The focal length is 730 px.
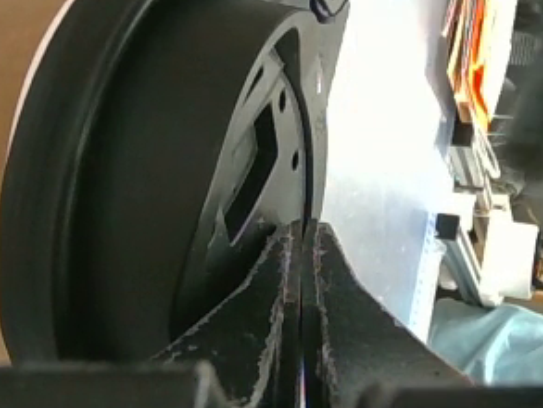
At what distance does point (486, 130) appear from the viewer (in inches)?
34.83

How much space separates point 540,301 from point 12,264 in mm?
1069

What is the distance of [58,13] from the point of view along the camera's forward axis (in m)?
0.108

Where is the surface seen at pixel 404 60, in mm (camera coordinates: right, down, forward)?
(115, -124, 616)

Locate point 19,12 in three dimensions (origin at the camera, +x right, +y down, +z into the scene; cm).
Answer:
(-4.0, -3.0, 11.5)

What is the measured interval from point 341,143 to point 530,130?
0.400 metres

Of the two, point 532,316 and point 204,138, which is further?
point 532,316

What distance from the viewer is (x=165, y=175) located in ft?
0.335

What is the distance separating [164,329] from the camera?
10.5 centimetres

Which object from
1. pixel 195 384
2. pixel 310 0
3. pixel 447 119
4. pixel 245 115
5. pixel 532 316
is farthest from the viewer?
pixel 532 316

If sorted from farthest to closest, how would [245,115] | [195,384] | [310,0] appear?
1. [310,0]
2. [245,115]
3. [195,384]

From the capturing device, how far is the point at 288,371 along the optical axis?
8.3 cm

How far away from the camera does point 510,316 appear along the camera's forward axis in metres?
1.078

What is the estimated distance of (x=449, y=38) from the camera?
74.4cm

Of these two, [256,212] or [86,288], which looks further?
[256,212]

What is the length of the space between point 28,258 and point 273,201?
52mm

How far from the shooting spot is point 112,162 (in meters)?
0.103

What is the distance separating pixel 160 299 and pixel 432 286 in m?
0.766

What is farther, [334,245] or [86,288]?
[334,245]

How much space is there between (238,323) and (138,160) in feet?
0.088

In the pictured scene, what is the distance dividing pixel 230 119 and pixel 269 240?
37 millimetres

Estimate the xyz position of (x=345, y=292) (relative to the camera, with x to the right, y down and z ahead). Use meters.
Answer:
(0.011, 0.012, 0.105)

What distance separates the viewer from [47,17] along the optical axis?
0.109 m
